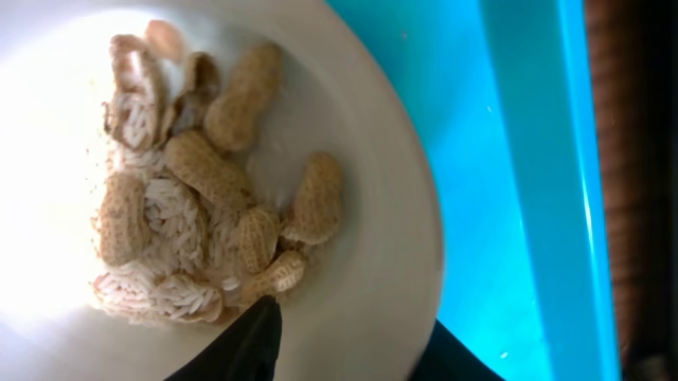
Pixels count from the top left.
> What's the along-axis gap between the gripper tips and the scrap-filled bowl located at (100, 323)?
0.013 m.
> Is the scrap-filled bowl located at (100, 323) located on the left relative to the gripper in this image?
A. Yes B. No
A.
